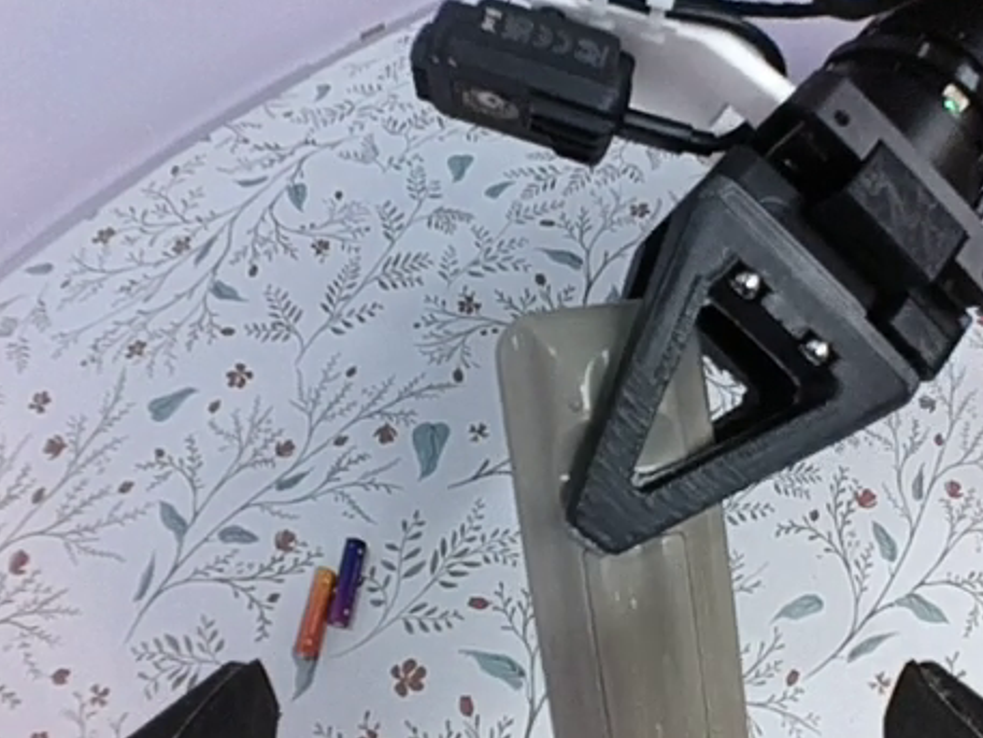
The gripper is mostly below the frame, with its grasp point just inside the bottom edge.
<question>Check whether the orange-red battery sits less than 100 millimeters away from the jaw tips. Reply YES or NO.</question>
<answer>NO</answer>
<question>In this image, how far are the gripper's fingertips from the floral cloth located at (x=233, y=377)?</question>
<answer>363 millimeters</answer>
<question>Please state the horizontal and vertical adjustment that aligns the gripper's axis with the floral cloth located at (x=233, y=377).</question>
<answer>left by 202 millimeters, down by 98 millimeters</answer>
